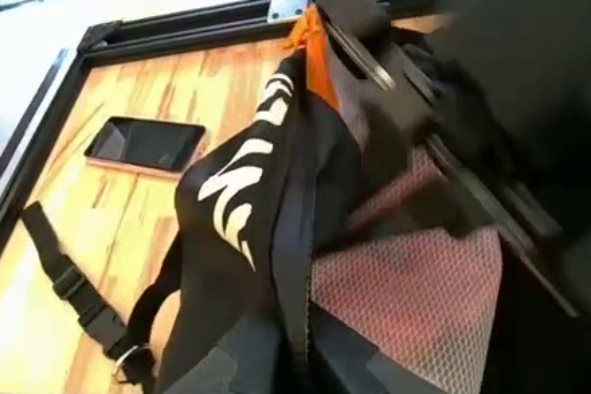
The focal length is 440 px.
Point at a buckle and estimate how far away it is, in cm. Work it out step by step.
Location: (69, 283)
Opposite edges: (56, 294), (80, 270)
Apparent size = √((80 - 56)² + (294 - 270)²) = 34 px
True size ≈ 3.3 cm
Depth = focal length × true size / apparent size = 440 × 3.3 / 34 = 42.7 cm
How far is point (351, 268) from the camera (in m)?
0.223
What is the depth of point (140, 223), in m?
0.471
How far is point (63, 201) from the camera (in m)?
0.526
